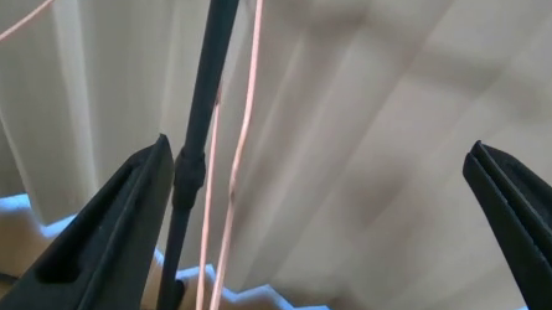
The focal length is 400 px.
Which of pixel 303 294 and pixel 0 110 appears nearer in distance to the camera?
pixel 0 110

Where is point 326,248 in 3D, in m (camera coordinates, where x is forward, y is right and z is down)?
(1.031, 0.132, 0.242)

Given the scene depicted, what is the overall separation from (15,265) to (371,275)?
0.913 meters

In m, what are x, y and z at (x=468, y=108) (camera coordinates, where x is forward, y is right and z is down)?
(0.630, 0.305, -0.073)

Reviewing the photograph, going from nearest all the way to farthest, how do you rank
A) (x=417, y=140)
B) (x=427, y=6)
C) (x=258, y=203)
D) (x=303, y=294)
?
(x=427, y=6) → (x=417, y=140) → (x=258, y=203) → (x=303, y=294)

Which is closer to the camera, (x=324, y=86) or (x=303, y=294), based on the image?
(x=324, y=86)

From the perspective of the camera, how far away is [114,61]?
0.675 metres

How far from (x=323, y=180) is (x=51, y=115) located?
53.1cm

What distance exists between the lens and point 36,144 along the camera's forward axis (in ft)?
2.880

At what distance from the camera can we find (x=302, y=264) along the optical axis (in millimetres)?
1094

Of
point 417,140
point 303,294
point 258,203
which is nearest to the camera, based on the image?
point 417,140

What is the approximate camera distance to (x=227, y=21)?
1.186ft

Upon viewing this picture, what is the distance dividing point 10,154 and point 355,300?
0.930 m

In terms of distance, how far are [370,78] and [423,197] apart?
1.079ft

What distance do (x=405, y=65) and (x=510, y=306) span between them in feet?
2.029

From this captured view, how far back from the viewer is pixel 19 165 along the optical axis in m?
0.920

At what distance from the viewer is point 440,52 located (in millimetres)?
564

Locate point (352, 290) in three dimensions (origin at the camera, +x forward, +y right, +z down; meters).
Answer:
(1.074, 0.210, 0.369)

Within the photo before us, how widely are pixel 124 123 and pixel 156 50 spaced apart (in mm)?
215

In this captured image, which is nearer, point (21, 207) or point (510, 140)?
point (510, 140)

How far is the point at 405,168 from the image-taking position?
29.76 inches

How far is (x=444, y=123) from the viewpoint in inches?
25.95

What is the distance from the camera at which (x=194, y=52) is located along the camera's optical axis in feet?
2.025
